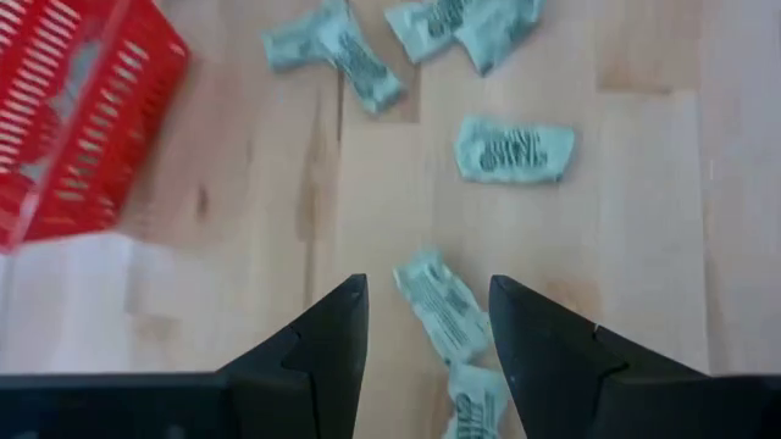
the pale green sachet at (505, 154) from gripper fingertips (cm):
11
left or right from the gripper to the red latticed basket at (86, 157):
left
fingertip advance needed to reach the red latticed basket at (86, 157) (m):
0.10
